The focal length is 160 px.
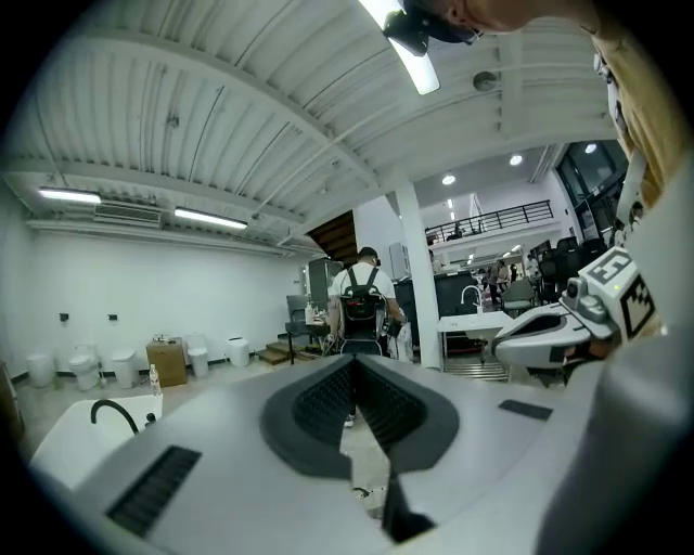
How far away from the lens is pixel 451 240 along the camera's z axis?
20.907 feet

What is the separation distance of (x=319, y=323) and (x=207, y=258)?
112.34 inches

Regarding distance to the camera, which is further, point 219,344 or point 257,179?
point 219,344

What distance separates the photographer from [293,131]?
132.8cm

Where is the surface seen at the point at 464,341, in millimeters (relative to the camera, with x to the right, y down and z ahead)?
(1393, 815, 1713)

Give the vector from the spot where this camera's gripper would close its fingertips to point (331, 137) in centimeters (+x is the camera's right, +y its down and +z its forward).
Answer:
(-21.6, -147.6, 126.3)

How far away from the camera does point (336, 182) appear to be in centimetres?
228.4

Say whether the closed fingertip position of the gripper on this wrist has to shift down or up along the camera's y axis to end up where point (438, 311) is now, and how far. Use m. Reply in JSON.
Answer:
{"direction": "down", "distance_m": 0.394}

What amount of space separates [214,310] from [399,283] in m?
3.59

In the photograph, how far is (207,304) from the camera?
267.3 cm

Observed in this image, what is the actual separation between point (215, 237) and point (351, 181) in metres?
3.02

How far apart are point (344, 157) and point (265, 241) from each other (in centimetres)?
319.8

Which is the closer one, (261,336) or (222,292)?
(222,292)

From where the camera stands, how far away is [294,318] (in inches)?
161.38

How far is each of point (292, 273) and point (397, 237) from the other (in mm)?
3044

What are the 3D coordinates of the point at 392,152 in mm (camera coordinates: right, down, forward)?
(512, -1579, 1766)

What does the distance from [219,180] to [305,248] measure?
2663 mm

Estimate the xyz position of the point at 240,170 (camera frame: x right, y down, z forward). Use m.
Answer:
(-1.442, -1.368, 1.665)

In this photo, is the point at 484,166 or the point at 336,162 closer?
the point at 336,162

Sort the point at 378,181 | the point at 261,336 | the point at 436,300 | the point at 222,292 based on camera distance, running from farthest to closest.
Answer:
1. the point at 261,336
2. the point at 222,292
3. the point at 378,181
4. the point at 436,300

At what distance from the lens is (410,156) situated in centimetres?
183.2

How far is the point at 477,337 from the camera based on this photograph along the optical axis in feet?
4.11

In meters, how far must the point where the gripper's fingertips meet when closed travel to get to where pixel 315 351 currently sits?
2.66

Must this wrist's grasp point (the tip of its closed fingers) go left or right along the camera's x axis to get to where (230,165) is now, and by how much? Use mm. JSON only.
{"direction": "left", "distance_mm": 1512}

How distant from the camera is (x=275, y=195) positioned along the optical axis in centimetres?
235.0

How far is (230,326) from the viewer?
296.8 cm

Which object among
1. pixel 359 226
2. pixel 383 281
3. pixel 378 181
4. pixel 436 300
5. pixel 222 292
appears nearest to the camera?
pixel 383 281
